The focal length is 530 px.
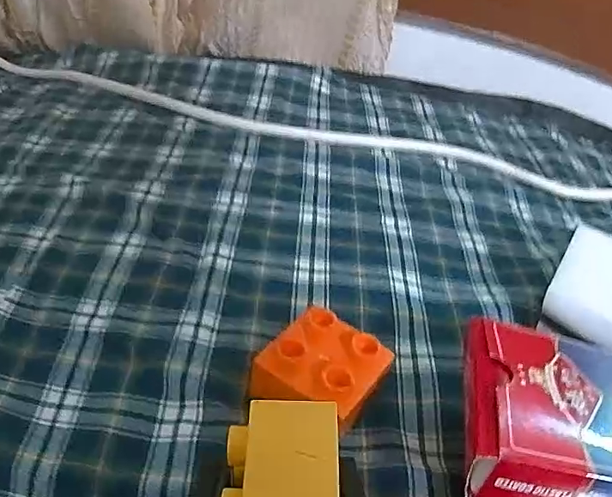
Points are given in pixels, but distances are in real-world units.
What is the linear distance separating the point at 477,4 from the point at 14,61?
36.6cm

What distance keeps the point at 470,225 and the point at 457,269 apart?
0.133 ft

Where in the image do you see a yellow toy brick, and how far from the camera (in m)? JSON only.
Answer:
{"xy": [285, 489], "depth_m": 0.094}

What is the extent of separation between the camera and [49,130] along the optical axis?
0.273 m

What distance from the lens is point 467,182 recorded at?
0.288 m

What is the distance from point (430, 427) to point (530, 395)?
4.5cm

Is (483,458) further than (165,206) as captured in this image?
No

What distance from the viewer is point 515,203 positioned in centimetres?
28.2

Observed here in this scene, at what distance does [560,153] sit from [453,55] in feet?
0.413

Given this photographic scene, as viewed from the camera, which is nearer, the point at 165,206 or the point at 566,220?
the point at 165,206

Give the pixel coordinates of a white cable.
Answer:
(366, 142)

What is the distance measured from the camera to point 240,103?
32.2cm

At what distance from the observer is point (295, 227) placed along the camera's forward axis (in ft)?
0.755

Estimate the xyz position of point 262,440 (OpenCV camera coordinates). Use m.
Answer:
(-0.009, 0.039, 0.103)

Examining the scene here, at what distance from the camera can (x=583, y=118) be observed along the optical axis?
42.5cm

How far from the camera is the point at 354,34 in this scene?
0.380 meters

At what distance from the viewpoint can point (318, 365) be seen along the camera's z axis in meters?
0.149

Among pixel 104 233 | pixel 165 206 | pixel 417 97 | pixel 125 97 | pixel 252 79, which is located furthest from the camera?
pixel 417 97

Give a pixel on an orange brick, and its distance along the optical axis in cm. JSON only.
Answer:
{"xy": [323, 360], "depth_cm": 15.0}

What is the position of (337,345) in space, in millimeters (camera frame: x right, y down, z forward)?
(10, 29, 156)
